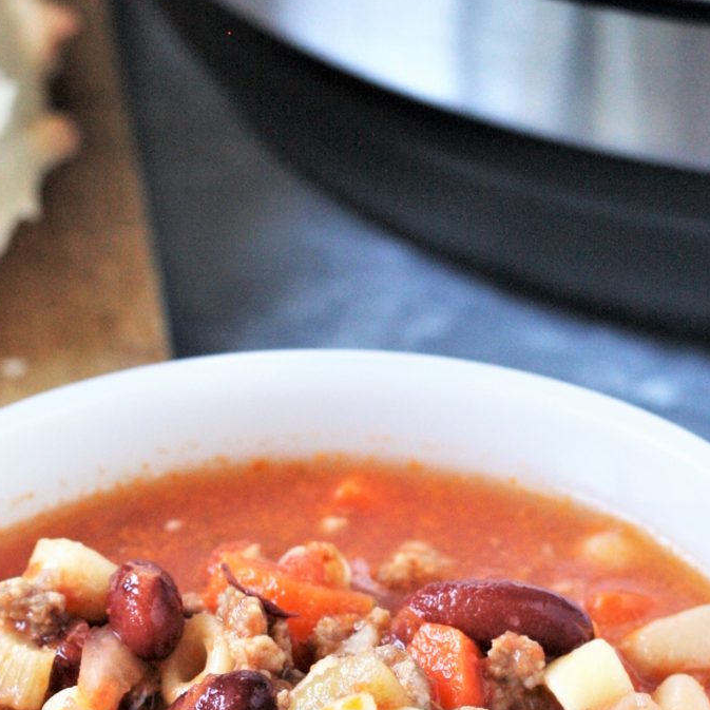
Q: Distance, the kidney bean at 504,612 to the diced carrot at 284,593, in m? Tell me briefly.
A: Approximately 0.029 meters.
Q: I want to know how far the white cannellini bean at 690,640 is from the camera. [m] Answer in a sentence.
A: That's 0.348 meters.
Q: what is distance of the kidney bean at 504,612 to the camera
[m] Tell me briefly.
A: Around 0.338 meters.
